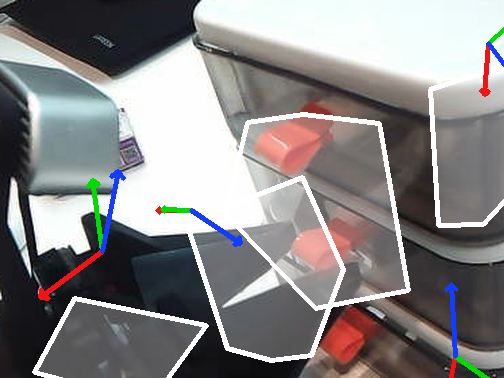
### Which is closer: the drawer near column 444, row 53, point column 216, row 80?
the drawer near column 444, row 53

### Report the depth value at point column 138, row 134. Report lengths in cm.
51.1 cm

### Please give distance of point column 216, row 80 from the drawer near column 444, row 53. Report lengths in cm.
10.1 cm

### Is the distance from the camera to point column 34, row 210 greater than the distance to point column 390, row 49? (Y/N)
Y

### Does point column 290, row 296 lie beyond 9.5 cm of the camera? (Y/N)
Y

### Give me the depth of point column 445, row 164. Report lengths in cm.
16.4 cm

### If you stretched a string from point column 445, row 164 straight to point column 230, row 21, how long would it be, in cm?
9.2 cm

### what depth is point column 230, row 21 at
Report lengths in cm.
21.4 cm

